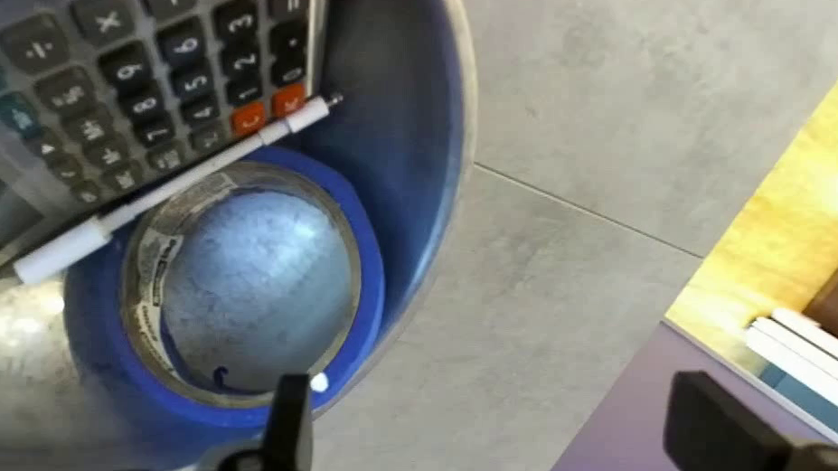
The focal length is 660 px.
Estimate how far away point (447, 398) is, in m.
0.413
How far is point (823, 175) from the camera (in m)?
1.979
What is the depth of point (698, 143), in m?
0.391
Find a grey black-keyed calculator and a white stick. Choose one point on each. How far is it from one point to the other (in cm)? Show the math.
Grey black-keyed calculator: at (43, 120), depth ≈ 15.3 cm
White stick: at (173, 186), depth ≈ 21.5 cm
Difference in the image plane ≈ 1.2 cm
Depth difference = 21.5 − 15.3 = 6.2 cm
Straight-line distance = √(difference in the image plane² + depth difference²) = √(1.2² + 6.2²) = 6.3 cm
